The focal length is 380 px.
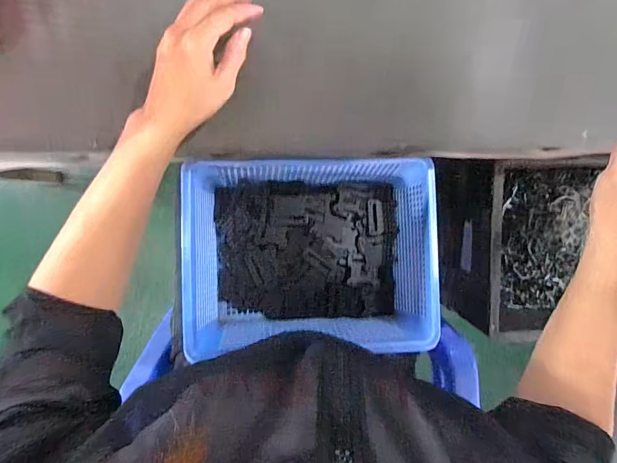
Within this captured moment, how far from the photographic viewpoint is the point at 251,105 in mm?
506

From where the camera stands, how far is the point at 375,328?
0.500m

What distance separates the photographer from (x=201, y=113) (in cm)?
34.0

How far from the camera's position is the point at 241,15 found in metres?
0.339

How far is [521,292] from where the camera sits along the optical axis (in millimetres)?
607

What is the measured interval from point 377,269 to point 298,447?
34.0cm

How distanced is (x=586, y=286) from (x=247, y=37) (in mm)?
418

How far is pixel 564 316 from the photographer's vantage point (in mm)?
403

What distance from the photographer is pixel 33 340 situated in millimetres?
289

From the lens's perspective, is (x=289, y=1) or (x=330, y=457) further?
(x=289, y=1)

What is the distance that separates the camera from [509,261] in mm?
591

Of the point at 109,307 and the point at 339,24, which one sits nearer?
the point at 109,307

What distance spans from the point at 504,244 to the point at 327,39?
0.400 m

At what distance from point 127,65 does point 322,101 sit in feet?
0.802

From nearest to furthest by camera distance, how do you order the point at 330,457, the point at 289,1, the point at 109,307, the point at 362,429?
the point at 330,457
the point at 362,429
the point at 109,307
the point at 289,1

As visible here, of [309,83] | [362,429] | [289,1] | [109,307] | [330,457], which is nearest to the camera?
[330,457]

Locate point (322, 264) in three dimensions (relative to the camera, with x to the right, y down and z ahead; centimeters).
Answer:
(2.0, 4.6, 52.6)

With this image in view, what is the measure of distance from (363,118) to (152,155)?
0.997 feet

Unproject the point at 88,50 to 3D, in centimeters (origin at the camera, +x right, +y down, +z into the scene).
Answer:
(-22.5, -18.5, 38.8)

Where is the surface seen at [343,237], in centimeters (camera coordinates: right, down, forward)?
(4.8, 0.8, 52.7)

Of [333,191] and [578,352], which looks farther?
[333,191]

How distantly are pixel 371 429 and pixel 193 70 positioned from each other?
304mm

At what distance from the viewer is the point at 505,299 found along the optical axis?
0.620 metres
